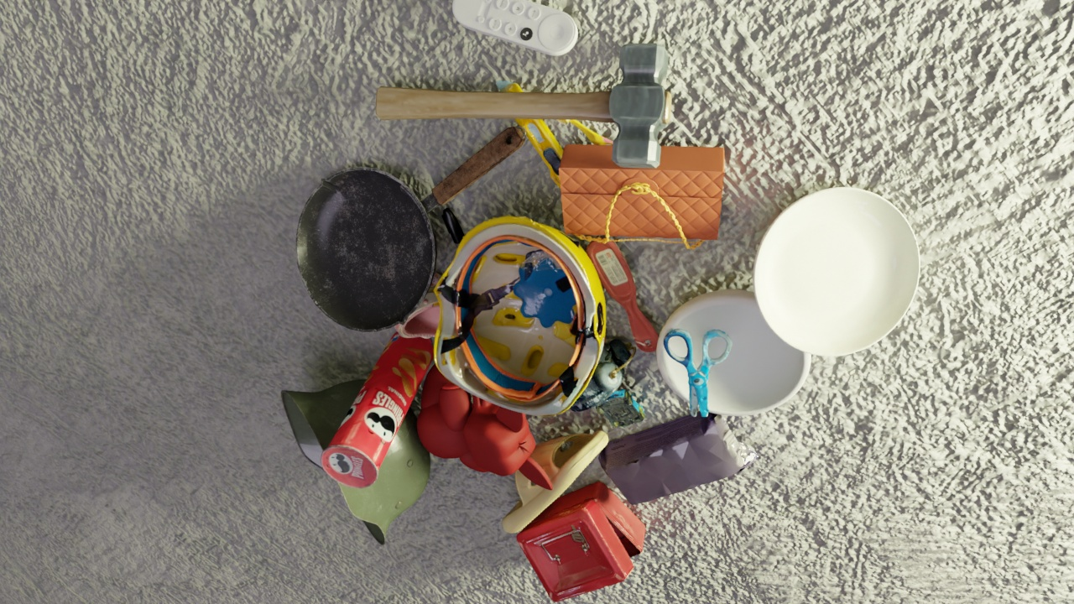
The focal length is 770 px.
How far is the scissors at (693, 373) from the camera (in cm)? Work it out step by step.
Edge pixels: (707, 331), (707, 417)
Actual span parallel to the image plane ≈ 10.2 cm
Span in pixels = 417 - 331 = 86 px
Depth = focal length * actual span / span in pixels = 770 * 10.2 / 86 = 91.3 cm
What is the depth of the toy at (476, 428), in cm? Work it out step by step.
Edge pixels: (420, 410), (534, 471)
Actual span parallel to the image plane ≈ 17.8 cm
Span in pixels = sqrt((534 - 420)^2 + (471 - 410)^2) = 129 px
Depth = focal length * actual span / span in pixels = 770 * 17.8 / 129 = 106.2 cm
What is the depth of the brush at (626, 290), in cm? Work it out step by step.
Edge pixels: (599, 242), (652, 352)
Actual span parallel to the image plane ≈ 14.9 cm
Span in pixels = sqrt((652 - 599)^2 + (352 - 242)^2) = 122 px
Depth = focal length * actual span / span in pixels = 770 * 14.9 / 122 = 94.0 cm
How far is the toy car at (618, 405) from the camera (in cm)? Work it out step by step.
Edge pixels: (614, 392), (639, 422)
Actual span parallel to the image plane ≈ 5.3 cm
Span in pixels = sqrt((639 - 614)^2 + (422 - 392)^2) = 39 px
Depth = focal length * actual span / span in pixels = 770 * 5.3 / 39 = 104.6 cm
